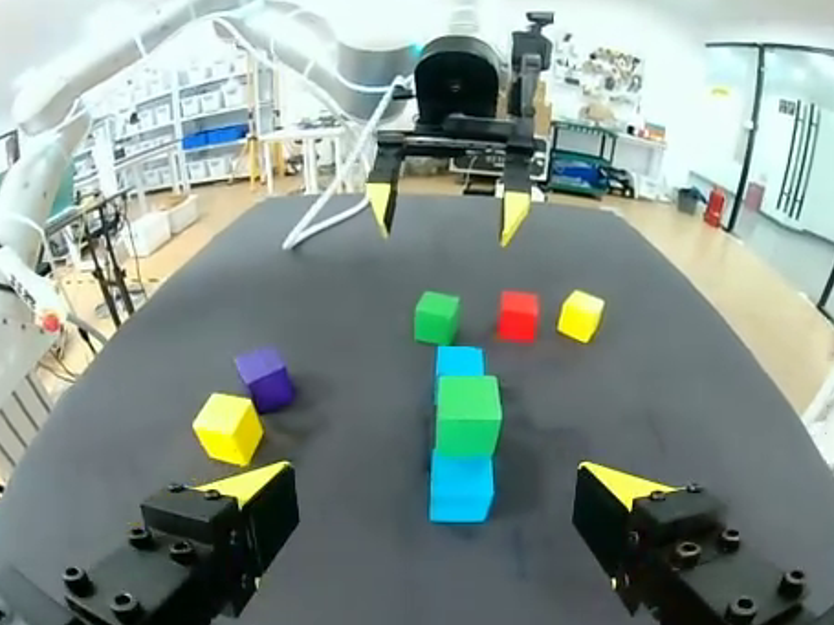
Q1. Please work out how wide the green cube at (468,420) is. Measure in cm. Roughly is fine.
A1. 3 cm

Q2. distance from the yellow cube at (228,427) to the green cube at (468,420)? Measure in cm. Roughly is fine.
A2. 13 cm

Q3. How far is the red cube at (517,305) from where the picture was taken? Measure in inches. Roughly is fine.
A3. 12 in

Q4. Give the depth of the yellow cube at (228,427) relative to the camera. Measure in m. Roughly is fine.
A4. 0.19 m

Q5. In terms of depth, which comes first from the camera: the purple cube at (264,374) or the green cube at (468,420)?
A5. The green cube

